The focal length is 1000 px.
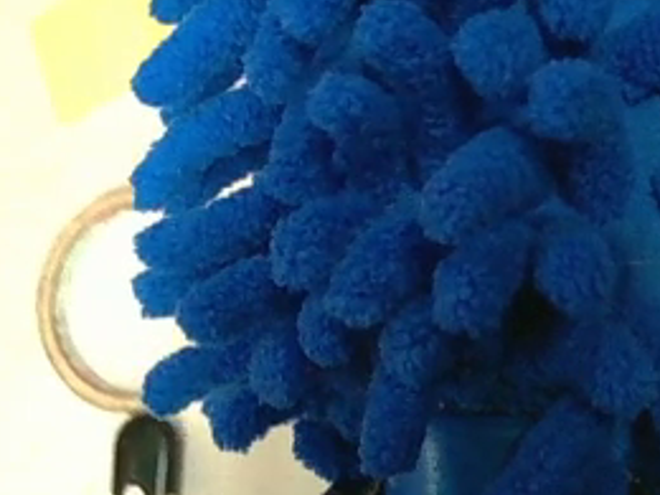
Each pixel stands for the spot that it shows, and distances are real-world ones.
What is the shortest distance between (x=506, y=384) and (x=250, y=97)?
1.69 inches

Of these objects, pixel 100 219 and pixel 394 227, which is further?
pixel 100 219

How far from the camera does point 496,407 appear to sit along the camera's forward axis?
101 mm

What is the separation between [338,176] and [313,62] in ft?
0.042

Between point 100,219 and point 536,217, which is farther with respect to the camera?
point 100,219

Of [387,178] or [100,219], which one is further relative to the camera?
[100,219]

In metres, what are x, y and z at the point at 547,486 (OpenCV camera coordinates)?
(0.021, 0.024, 0.096)

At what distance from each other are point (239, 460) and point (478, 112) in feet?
1.030

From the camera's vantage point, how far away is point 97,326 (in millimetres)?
436

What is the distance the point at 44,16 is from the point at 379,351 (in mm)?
406

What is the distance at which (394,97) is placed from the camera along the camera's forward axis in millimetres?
103

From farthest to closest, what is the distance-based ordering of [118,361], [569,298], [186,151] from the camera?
[118,361] > [186,151] > [569,298]

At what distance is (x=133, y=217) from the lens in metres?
0.436

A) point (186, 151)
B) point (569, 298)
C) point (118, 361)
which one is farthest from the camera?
point (118, 361)

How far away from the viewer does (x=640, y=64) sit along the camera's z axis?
0.098m

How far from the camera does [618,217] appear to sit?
99 mm

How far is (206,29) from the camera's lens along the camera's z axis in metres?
0.117

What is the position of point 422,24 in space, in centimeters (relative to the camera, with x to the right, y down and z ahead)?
(0.9, -2.2, 10.0)

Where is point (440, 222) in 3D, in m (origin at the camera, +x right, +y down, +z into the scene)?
(0.011, -0.002, 0.097)

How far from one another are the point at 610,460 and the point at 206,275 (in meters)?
0.049

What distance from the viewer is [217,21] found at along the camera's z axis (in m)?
0.116

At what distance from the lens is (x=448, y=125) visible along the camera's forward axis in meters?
0.102
